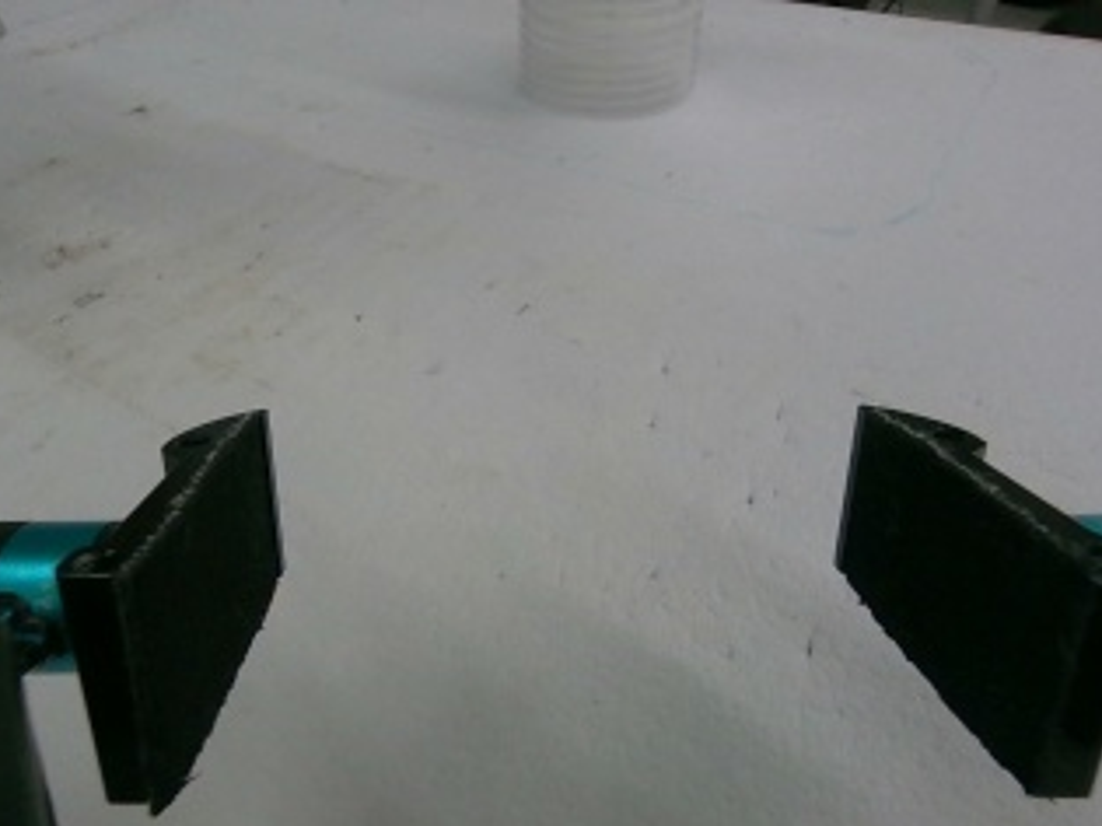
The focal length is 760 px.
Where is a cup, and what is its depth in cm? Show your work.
Location: (606, 47)
Edge pixels: (523, 57), (694, 57)
Apparent size = 694 - 523 = 171 px
Real size ≈ 6.4 cm
Depth = focal length * real size / apparent size = 760 * 6.4 / 171 = 28.4 cm
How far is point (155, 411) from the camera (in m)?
0.183
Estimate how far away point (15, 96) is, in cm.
34.7
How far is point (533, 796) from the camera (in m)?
0.114
